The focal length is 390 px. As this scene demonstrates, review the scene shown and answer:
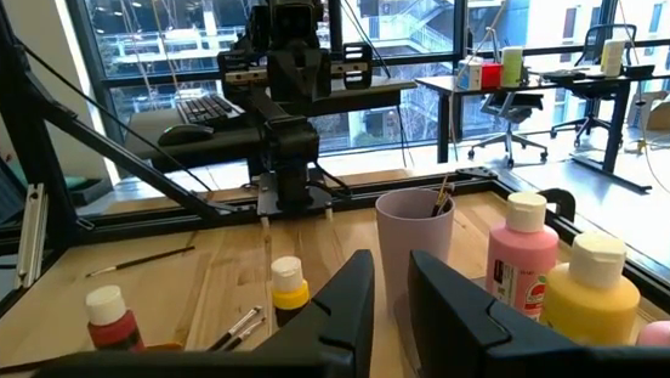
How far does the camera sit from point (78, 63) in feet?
9.878

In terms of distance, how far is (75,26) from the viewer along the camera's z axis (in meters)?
3.080

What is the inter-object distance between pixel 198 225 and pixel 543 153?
343.8 cm

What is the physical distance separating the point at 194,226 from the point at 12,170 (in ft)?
9.611

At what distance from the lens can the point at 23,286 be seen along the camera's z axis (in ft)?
1.747

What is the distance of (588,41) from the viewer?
3.541 metres

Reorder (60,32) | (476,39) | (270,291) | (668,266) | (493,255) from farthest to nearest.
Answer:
(476,39) → (60,32) → (668,266) → (270,291) → (493,255)

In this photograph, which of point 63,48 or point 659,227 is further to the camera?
point 63,48

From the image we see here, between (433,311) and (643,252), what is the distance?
8.013 feet

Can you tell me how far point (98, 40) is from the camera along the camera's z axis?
10.496 feet

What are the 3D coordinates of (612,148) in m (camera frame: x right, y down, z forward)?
(2.078, -0.300, 2.808)

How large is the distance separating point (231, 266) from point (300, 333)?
50.0cm

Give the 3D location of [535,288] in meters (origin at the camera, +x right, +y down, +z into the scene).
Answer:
(0.146, 0.072, 0.274)

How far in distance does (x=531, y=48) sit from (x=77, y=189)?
4015mm

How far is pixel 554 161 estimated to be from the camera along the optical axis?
10.690 ft

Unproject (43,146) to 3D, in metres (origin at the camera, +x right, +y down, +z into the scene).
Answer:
(-0.414, -0.060, 0.581)

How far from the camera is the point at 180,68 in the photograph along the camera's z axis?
3.300 metres

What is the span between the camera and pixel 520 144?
11.927 ft

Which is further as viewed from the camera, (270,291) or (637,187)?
(637,187)

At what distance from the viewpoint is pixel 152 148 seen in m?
0.900

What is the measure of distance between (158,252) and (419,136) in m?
3.258

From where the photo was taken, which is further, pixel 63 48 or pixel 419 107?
pixel 419 107

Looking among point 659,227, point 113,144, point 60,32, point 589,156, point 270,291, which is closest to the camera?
point 270,291
